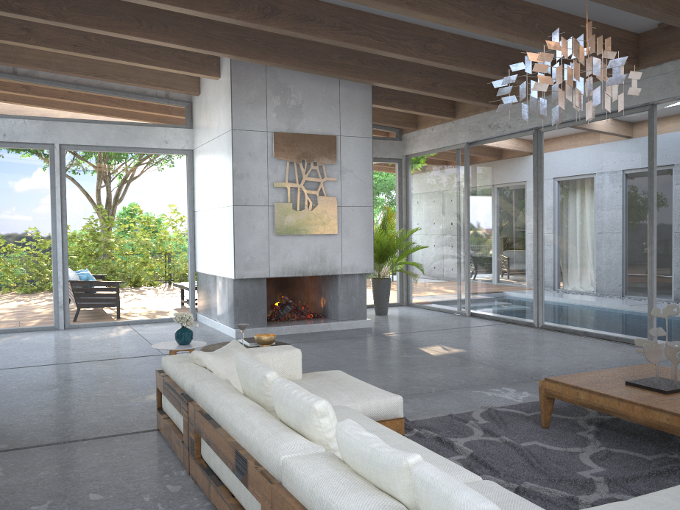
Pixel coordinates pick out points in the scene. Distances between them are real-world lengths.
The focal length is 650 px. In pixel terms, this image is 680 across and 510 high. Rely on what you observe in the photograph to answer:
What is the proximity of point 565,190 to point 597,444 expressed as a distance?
5106 millimetres

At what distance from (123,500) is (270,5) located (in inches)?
199

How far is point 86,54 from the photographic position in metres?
7.97

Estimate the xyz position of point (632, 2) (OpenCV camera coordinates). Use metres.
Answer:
(2.49, -2.15, 5.58)

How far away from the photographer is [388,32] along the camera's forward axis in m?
7.23

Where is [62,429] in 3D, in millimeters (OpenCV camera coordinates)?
(-1926, 1212, 4518)

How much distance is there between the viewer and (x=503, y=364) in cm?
656

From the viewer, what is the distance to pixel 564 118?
8.34 m

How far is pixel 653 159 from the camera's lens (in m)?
7.35

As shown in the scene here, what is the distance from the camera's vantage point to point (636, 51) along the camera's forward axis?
7279mm

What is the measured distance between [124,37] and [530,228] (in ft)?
19.0

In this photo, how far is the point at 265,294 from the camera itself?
8.70m

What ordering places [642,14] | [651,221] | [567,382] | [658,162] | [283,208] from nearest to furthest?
[567,382], [642,14], [651,221], [283,208], [658,162]

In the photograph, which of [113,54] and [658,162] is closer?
[113,54]

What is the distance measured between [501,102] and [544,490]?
7.06 metres

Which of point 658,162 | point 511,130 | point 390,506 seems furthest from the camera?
point 658,162

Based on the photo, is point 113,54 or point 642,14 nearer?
point 642,14

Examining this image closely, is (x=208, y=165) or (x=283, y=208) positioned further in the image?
(x=208, y=165)

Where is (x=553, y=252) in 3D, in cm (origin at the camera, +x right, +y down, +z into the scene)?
(286, -3, 876)

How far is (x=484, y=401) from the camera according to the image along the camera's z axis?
5.14m

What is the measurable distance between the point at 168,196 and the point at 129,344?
2.85 metres

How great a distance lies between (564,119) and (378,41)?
9.07ft

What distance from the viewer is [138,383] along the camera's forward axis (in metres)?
5.92
